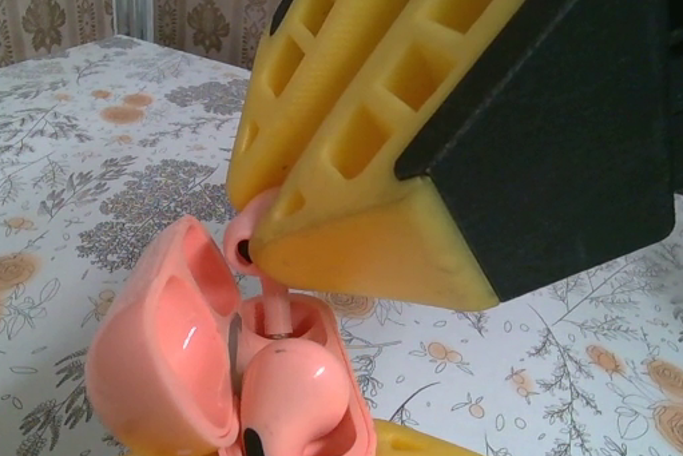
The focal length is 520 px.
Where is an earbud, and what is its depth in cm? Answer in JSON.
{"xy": [294, 401], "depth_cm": 6.7}
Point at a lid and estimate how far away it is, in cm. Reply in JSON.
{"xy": [158, 367], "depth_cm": 5.5}
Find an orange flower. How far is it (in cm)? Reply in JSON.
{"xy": [666, 375], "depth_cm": 31.2}
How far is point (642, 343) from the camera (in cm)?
33.2
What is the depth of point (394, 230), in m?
0.07
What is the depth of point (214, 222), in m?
0.38
